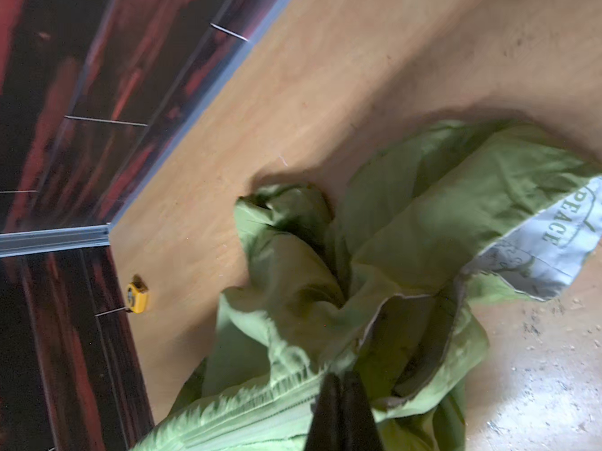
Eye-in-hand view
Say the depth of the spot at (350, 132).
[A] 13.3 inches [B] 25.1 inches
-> A
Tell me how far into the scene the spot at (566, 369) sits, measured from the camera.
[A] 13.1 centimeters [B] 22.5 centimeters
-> B
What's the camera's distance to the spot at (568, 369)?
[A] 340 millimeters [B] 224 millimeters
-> B
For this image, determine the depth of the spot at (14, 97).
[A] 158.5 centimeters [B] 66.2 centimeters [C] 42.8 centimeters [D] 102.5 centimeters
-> C
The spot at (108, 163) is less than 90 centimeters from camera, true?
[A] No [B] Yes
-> B
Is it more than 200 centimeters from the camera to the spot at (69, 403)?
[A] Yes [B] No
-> B
